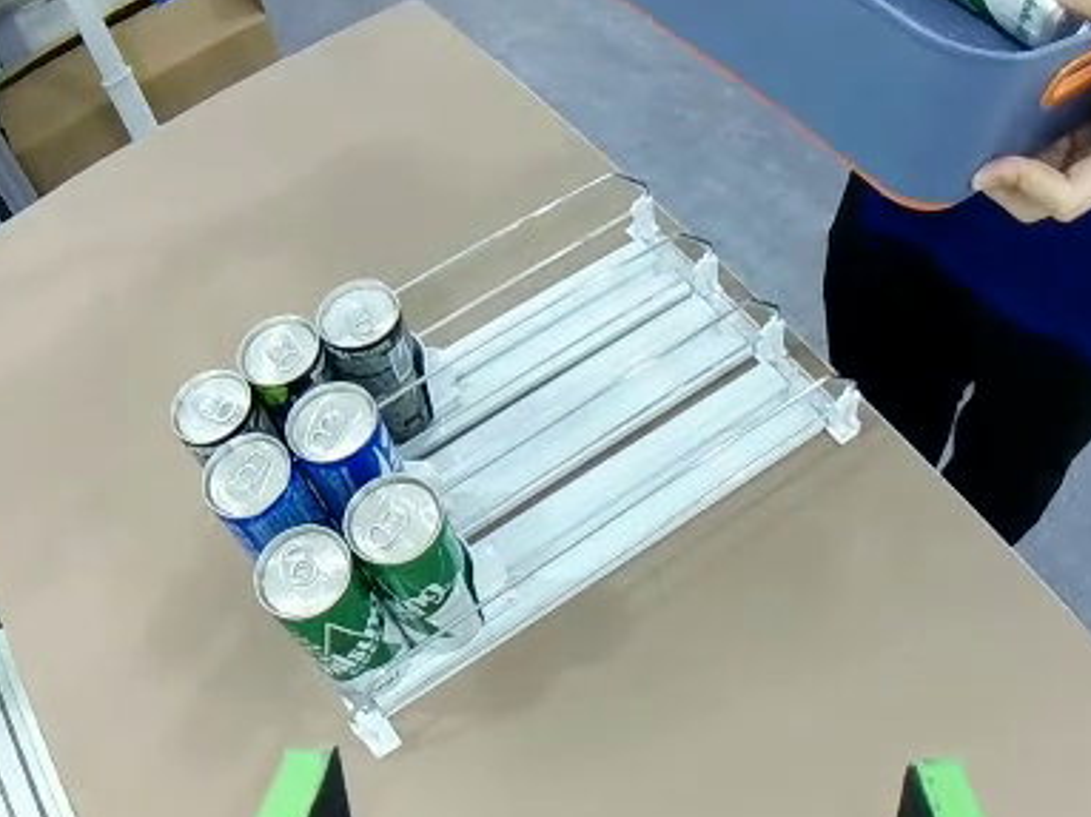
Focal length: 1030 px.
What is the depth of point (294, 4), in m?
2.46
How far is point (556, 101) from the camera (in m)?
2.17
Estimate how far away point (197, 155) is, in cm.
87.1
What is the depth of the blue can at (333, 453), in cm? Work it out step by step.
Actual size ≈ 5.1 cm
Edges: (302, 469), (386, 427)
Apparent size = √((386 − 302)² + (469 − 427)²) = 94 px
Distance = focal length × actual size ÷ apparent size = 1030 × 5.1 ÷ 94 = 55.9 cm
